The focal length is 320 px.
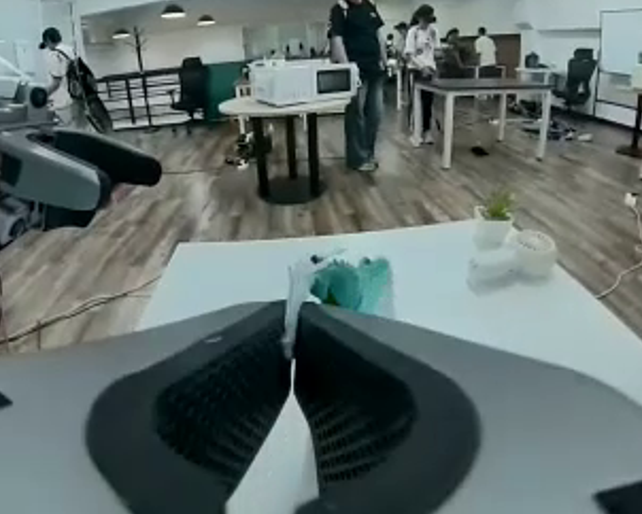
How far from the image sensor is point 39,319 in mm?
1381

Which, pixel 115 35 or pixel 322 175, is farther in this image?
pixel 115 35

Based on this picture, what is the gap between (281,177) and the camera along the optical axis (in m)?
2.753

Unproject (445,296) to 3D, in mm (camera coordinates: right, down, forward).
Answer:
(168, 59, 446)

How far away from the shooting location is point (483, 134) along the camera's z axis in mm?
3569

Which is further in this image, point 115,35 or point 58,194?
point 115,35

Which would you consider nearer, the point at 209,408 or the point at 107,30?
the point at 209,408

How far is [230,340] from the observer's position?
9.0 cm

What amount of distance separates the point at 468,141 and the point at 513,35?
355.7cm

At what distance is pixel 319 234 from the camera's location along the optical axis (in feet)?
6.708

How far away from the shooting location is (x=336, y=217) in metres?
2.206

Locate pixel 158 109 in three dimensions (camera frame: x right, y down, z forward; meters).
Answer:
(-2.817, -2.382, 4.673)

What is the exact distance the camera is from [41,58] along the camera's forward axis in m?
3.040

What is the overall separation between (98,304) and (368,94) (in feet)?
8.043

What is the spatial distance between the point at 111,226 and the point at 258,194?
3.856 feet

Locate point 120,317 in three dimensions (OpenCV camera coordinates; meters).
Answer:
(-0.958, 0.347, 1.468)

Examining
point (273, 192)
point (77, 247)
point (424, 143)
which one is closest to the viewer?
point (77, 247)

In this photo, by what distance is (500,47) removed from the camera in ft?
15.413

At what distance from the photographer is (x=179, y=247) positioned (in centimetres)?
55.7

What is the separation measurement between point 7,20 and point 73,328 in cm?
437.7

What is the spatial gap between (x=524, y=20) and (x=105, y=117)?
7.021 meters

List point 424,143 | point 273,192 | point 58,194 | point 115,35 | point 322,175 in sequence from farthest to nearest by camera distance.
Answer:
point 115,35, point 424,143, point 322,175, point 273,192, point 58,194

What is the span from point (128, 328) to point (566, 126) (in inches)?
206.47
